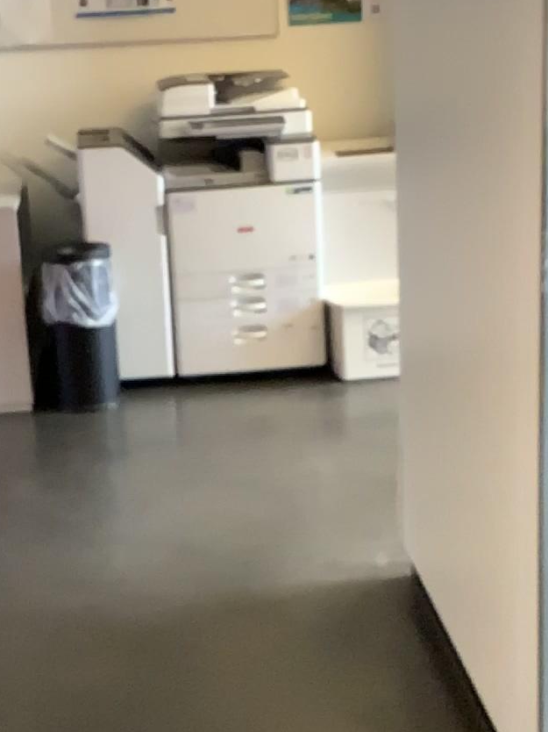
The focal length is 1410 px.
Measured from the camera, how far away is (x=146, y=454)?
15.2ft

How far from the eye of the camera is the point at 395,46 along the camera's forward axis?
9.29 ft

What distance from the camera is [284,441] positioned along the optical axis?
4.70 meters

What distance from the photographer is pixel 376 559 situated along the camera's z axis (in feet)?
12.4

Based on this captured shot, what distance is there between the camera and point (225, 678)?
10.4 feet

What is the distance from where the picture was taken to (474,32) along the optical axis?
2711 mm

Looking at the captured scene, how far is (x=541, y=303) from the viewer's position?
7.46 ft

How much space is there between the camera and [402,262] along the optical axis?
10.1 feet

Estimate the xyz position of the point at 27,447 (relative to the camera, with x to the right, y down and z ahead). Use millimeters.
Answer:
(-831, 276, 4738)

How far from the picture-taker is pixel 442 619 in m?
3.26
